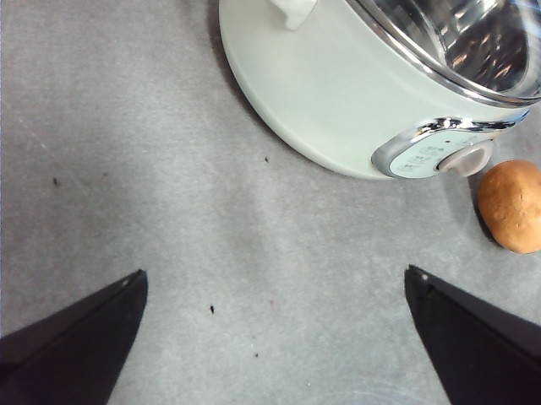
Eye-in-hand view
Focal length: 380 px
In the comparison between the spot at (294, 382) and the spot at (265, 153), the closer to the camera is the spot at (294, 382).
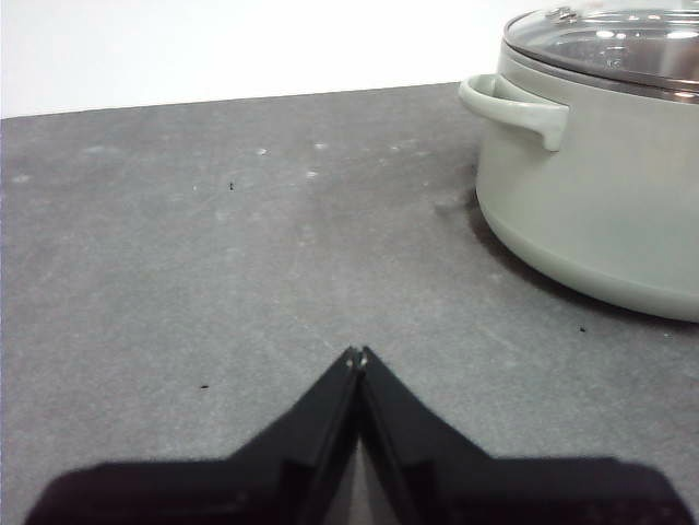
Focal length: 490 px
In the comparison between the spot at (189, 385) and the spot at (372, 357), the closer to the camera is the spot at (372, 357).
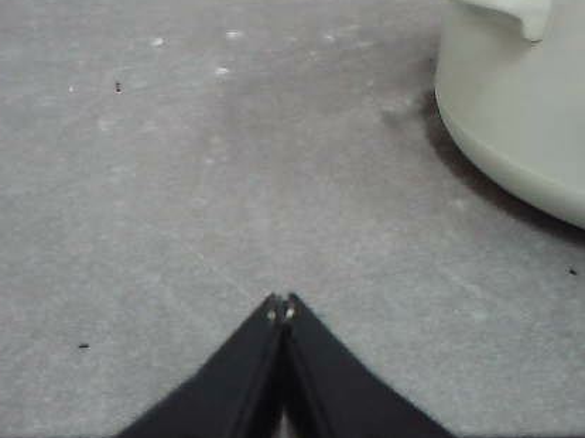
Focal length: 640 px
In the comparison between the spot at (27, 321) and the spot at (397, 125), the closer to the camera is the spot at (27, 321).
